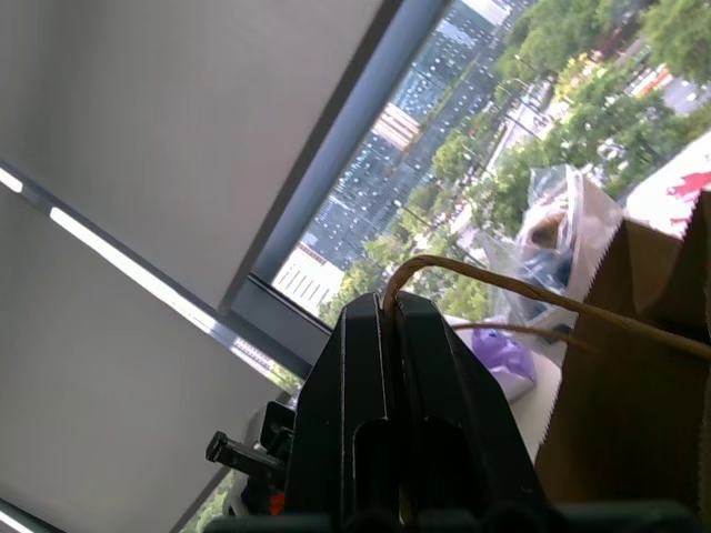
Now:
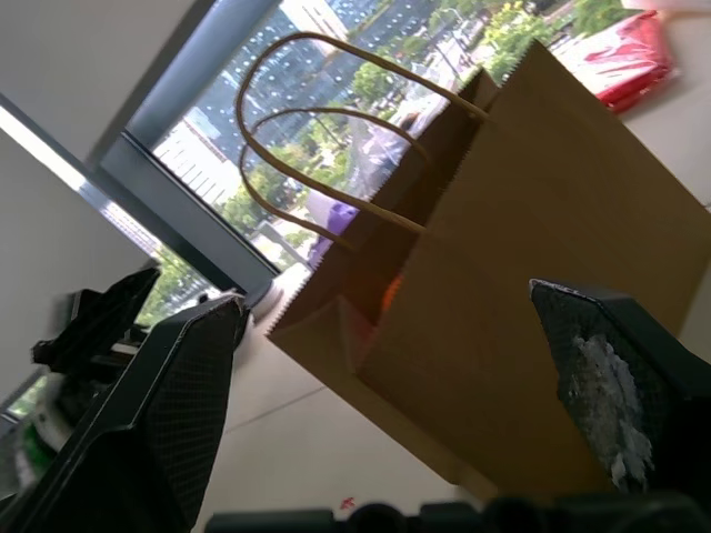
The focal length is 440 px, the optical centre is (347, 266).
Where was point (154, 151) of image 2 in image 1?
[273, 283]
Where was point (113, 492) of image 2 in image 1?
on the gripper
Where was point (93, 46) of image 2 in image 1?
[216, 208]
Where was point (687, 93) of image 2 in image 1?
out of view
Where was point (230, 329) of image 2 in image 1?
on the gripper
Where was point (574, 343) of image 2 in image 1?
on the gripper
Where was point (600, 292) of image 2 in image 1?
on the gripper
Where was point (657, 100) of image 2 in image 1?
out of view
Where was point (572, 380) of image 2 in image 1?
on the gripper
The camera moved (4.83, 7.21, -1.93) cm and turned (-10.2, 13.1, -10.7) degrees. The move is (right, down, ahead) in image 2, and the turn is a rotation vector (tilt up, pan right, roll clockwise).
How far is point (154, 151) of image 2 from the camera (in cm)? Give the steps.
In image 1: (273, 283)
Lens distortion: small
Corrected for the turn = (273, 283) rotated by (10.2, -13.1, 10.7) degrees = (168, 178)
Parallax in y = 178 - 151 = 27 px
Pixels from centre = 178 - 266 = -88 px
Depth = (focal length * move down - pixels from centre * move ahead) / parallax = (440 * 7.21 - (-88) * (-1.93)) / 27 = (3172.4 - 169.84) / 27 = 3002.56 / 27 = 111.2 cm
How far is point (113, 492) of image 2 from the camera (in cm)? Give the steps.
In image 1: it moves with the camera, so can't triangulate
Depth by eye: about 6.0 cm
